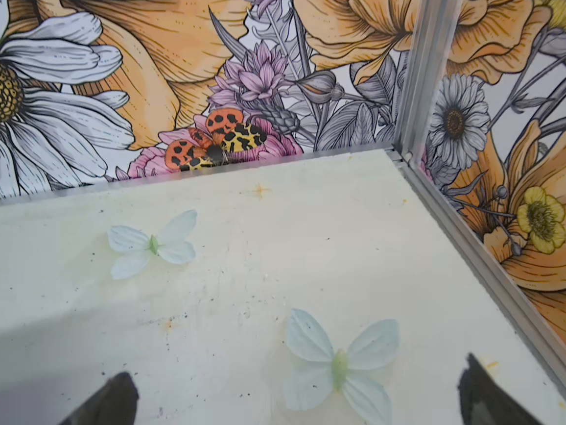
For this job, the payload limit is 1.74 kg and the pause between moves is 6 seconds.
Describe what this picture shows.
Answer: A pale, speckled flat surface with light butterfly shapes on it sits in front of panels decorated with large illustrated flowers, with dark blurry gripper tips at the bottom edge.
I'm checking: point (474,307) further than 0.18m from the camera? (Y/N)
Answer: Y
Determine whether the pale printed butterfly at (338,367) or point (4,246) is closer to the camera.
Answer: pale printed butterfly at (338,367)
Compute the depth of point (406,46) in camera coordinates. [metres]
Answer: 0.453
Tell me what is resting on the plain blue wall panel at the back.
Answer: The back panel isn't plain blue; it is covered in a colourful flower design.
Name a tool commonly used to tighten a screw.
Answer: A screwdriver
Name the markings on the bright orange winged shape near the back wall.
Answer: Black spots
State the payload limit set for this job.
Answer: The payload limit is 1.74 kg.
